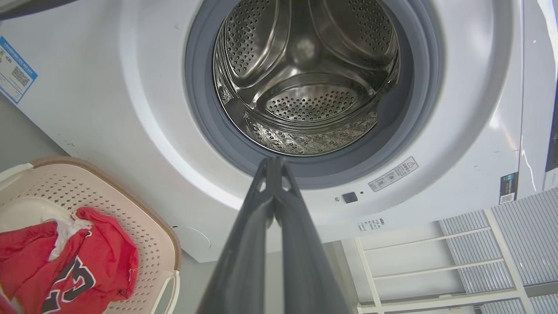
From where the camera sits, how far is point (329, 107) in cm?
71.0

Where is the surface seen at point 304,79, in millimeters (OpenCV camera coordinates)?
(81, -223, 662)

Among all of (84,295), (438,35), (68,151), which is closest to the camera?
(438,35)

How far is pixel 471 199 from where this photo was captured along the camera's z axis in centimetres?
34.0

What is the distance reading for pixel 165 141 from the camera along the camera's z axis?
37.6 cm

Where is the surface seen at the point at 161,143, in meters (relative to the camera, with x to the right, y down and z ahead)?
(-0.202, -0.014, 0.371)

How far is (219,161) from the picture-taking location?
39.5 cm

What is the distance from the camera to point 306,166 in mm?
415

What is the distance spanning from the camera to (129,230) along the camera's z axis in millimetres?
419

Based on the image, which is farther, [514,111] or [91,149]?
[91,149]

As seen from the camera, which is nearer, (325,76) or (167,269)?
(167,269)

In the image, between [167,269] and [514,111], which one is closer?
[514,111]

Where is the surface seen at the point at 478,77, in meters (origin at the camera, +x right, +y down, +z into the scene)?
(0.248, -0.091, 0.255)

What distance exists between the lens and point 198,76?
12.16 inches

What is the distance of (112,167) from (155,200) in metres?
0.105

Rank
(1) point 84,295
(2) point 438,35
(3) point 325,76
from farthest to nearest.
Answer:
1. (3) point 325,76
2. (1) point 84,295
3. (2) point 438,35

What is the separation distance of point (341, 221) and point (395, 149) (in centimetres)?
17.0

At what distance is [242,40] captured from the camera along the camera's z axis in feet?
2.080

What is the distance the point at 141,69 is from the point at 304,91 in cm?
47.6

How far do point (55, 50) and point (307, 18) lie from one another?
528 mm

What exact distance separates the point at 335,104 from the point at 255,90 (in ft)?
0.872

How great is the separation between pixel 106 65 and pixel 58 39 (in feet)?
0.244

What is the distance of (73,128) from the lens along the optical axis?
37.3 cm
